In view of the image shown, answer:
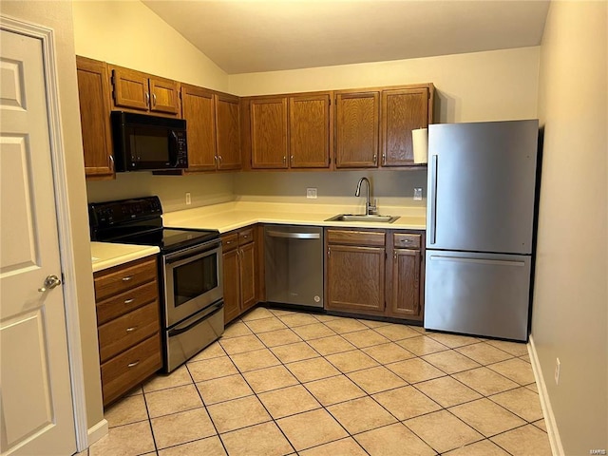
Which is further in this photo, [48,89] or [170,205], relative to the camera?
[170,205]

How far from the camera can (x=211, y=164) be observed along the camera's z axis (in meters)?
3.97

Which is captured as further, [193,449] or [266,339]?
[266,339]

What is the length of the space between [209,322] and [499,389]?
206 cm

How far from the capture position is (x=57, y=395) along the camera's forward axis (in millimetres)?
2084

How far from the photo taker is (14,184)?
1848 millimetres

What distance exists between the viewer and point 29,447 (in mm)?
1970

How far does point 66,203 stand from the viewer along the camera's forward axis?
2064 millimetres

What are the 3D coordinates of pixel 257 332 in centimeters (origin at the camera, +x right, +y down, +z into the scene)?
(-39, 88, 370)

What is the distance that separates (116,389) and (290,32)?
306 centimetres

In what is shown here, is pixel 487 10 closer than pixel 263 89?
Yes

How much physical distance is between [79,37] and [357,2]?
1993mm

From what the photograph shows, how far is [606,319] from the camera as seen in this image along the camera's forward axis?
140cm

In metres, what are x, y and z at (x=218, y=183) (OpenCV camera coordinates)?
(-0.91, -0.47, 4.66)

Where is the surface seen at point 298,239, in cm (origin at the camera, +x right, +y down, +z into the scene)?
(-5, 11, 405)

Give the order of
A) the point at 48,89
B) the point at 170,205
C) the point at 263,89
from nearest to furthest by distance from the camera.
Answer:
the point at 48,89, the point at 170,205, the point at 263,89

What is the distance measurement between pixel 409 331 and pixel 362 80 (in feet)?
7.86

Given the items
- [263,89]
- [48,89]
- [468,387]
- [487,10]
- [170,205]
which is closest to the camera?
[48,89]

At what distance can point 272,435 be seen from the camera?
7.60ft

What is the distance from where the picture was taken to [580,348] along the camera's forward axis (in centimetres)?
173

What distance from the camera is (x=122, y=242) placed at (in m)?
3.07

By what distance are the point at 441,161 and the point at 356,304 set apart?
1.44 m

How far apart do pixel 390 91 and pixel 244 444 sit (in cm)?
302
